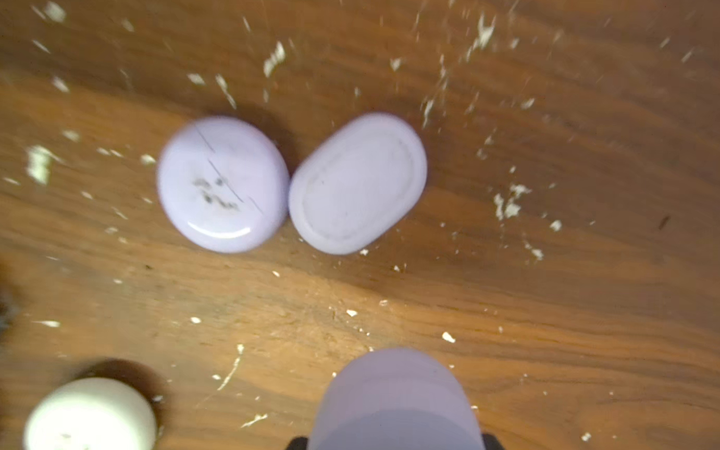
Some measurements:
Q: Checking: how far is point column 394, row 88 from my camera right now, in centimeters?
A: It's about 16.5cm away.
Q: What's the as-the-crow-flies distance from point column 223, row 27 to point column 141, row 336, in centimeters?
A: My estimate is 13.8cm.
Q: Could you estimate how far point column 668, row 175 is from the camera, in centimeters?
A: Approximately 17.1cm.
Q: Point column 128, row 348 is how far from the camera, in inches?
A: That's 6.7in.
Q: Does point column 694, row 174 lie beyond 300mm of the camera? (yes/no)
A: No
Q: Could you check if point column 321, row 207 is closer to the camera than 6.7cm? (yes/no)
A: No
